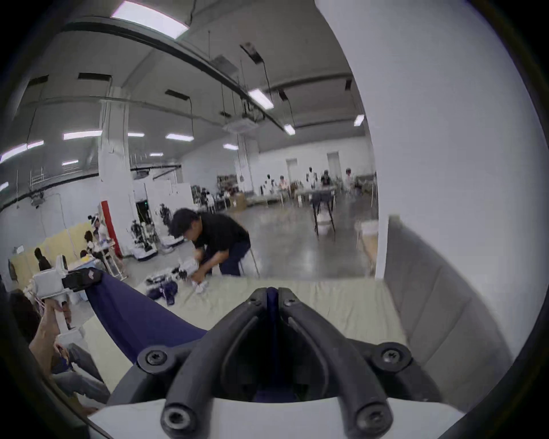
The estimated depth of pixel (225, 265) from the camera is 137.9 centimeters.
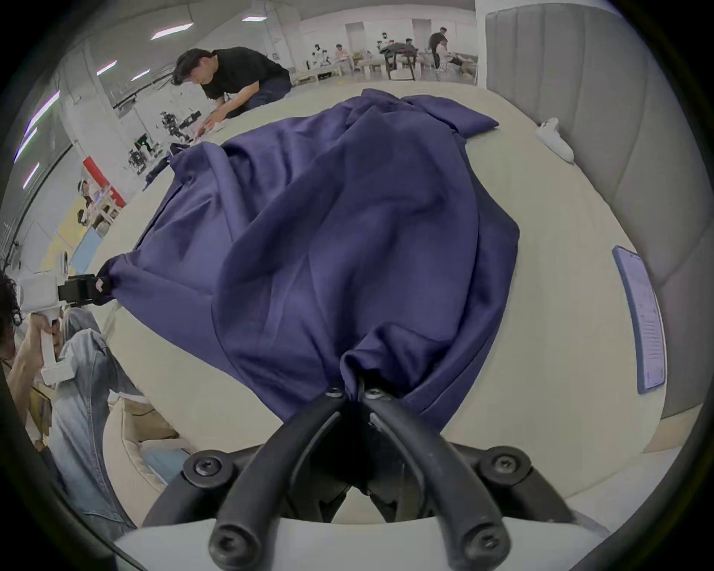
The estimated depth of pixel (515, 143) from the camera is 24.4 centimeters.
